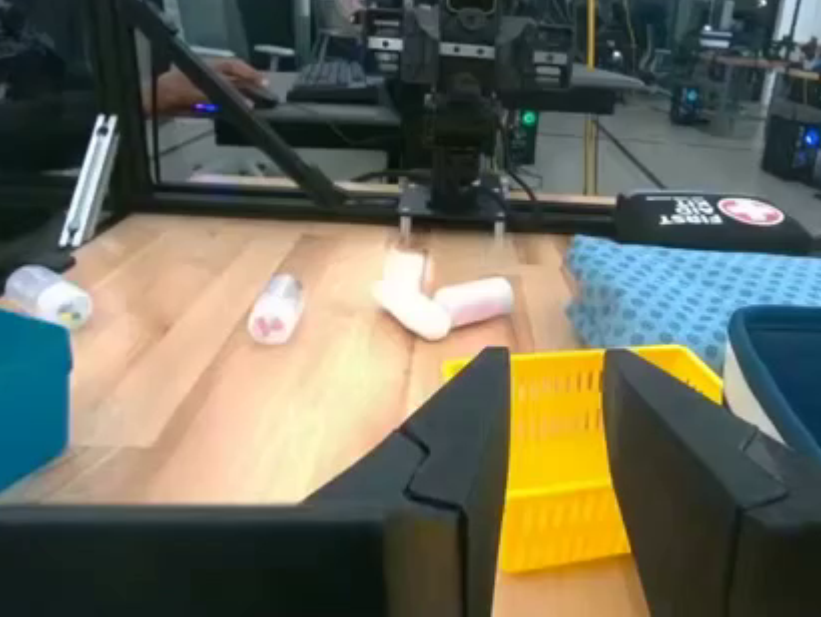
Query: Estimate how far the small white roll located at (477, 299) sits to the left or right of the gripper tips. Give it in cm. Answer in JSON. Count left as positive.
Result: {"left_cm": 3.3}
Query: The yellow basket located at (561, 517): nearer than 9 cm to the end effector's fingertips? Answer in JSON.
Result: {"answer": false}
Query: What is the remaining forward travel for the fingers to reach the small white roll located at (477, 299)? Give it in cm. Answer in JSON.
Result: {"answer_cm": 38.8}
